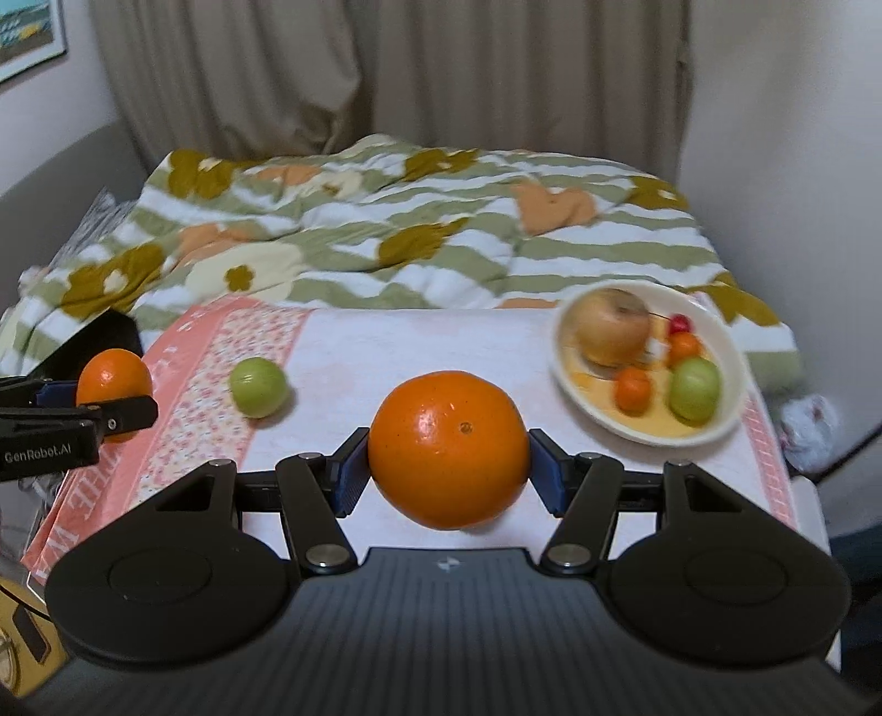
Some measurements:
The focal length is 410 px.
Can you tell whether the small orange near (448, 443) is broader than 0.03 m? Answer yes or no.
yes
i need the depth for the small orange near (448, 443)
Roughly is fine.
0.12 m from the camera.
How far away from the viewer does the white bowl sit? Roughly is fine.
Looks like 0.39 m.
